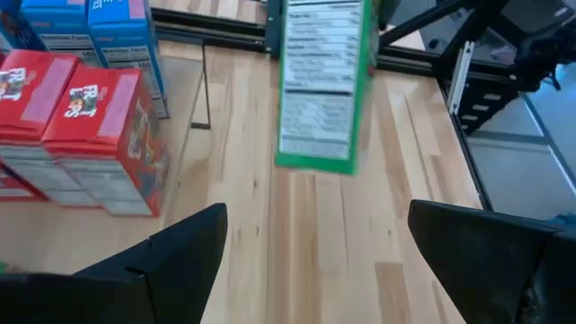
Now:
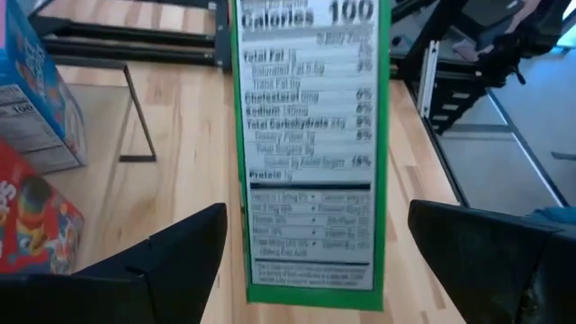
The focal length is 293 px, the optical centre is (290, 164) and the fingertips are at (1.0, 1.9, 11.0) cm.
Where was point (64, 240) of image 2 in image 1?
[161, 166]
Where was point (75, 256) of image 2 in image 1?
[164, 181]
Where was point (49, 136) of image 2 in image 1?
[155, 89]
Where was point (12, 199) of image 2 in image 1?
[146, 124]
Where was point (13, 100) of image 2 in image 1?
[141, 57]
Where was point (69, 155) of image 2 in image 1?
[162, 107]
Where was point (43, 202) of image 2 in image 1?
[156, 133]
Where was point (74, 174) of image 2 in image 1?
[162, 123]
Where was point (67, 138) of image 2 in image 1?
[165, 93]
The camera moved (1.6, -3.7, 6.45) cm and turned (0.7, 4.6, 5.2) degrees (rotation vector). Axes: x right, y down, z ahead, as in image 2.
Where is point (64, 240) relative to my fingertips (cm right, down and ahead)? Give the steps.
Match in image 1: (161, 166)
Lens distortion: small
With the camera's turn undone = (161, 166) rotated by (-0.7, -4.6, -5.2) degrees = (133, 183)
Parallax in x = 133 - 64 = 69 px
Pixels from centre = 133 - 290 = -157 px
Depth = (focal length * move right - pixels from centre * move ahead) / parallax = (293 * 1.6 - (-157) * 6.45) / 69 = (468.8 - (-1012.65)) / 69 = 1481.45 / 69 = 21.5 cm
Right of the camera: about -16.9 cm
Down from the camera: about 5.6 cm
From the fingertips = (right, down, depth) - fingertips = (-16.9, 5.6, 21.5) - (1.0, 1.9, 11.0) = (-17.9, 3.7, 10.5) cm
Is that point where the fingertips would close? no
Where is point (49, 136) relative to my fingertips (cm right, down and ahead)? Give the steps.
Match in image 1: (155, 89)
Lens distortion: small
With the camera's turn undone = (155, 89) rotated by (-0.7, -4.6, -5.2) degrees = (119, 104)
Parallax in x = 119 - 49 = 70 px
Pixels from centre = 119 - 290 = -171 px
Depth = (focal length * move right - pixels from centre * move ahead) / parallax = (293 * 1.6 - (-171) * 6.45) / 70 = (468.8 - (-1102.95)) / 70 = 1571.75 / 70 = 22.5 cm
Right of the camera: about -18.8 cm
Down from the camera: about -2.2 cm
From the fingertips = (right, down, depth) - fingertips = (-18.8, -2.2, 22.5) - (1.0, 1.9, 11.0) = (-19.8, -4.1, 11.5) cm
Is that point where the fingertips would close? no
